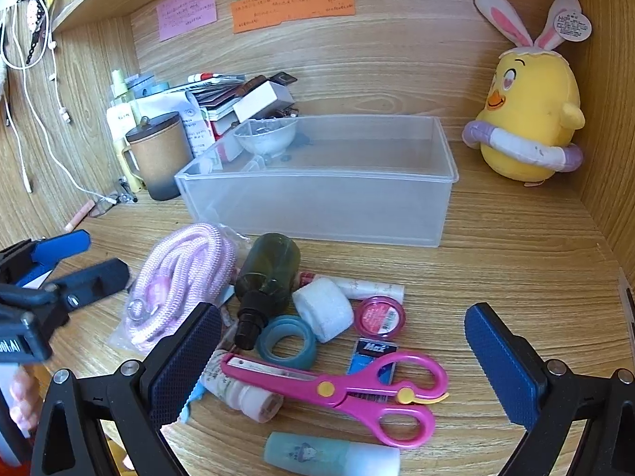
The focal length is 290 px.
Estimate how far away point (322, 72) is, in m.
0.411
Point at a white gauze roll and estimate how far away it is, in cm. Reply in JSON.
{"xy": [320, 304], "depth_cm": 17.1}
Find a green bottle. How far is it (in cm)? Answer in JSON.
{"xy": [264, 283], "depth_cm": 18.3}
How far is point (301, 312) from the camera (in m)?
0.177
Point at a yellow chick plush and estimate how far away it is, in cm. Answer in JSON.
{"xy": [530, 117], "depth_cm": 24.6}
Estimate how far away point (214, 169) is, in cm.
30.1
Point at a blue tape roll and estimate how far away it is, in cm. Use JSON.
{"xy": [287, 325], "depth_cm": 18.2}
